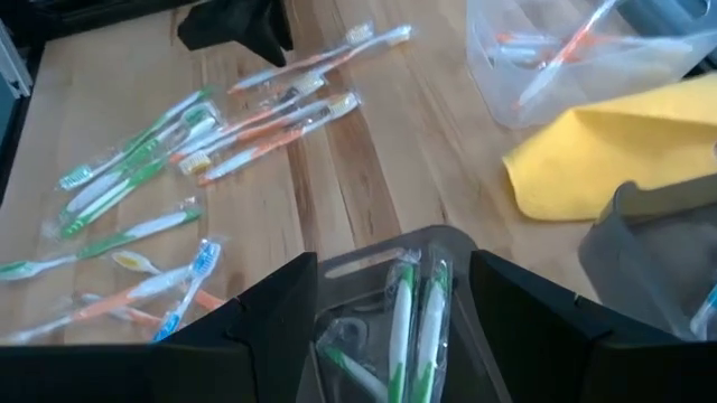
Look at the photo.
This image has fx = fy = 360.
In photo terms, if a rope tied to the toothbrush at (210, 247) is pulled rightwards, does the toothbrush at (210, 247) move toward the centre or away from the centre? Toward the centre.
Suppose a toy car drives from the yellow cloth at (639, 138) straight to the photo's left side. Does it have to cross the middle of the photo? Yes.
